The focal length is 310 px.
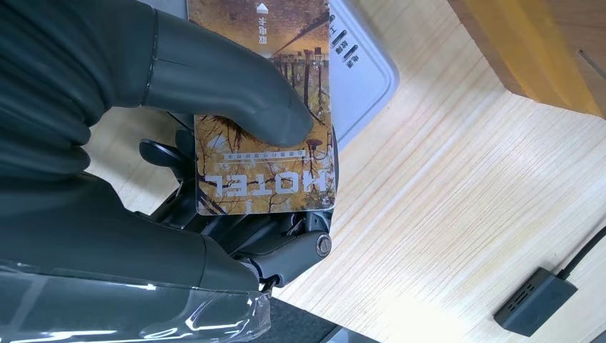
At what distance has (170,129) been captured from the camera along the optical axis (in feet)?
0.59

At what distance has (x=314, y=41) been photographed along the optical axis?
0.408 feet

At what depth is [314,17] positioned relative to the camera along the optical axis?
123 mm

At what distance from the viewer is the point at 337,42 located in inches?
6.70

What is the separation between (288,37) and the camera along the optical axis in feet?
0.40

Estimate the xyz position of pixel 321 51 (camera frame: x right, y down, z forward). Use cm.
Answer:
(0.8, -5.1, 12.5)

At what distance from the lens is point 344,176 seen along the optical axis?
0.21 m

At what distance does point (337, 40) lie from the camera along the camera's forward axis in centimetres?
17.0

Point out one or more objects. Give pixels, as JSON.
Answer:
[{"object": "glossy hotel card", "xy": [265, 166]}]

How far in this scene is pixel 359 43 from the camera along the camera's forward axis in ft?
0.57
